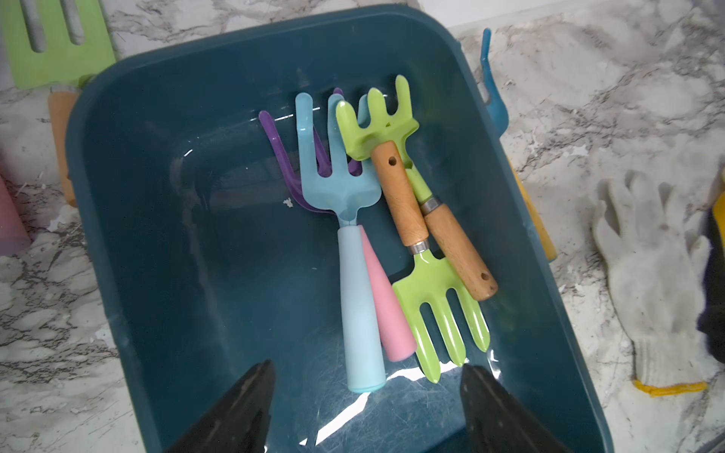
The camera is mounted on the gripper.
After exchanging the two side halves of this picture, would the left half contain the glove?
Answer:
yes
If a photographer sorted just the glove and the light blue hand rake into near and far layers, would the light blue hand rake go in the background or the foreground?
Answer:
the foreground
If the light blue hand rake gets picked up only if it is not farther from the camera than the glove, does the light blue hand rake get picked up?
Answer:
yes
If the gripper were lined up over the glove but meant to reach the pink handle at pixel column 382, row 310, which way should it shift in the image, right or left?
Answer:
left
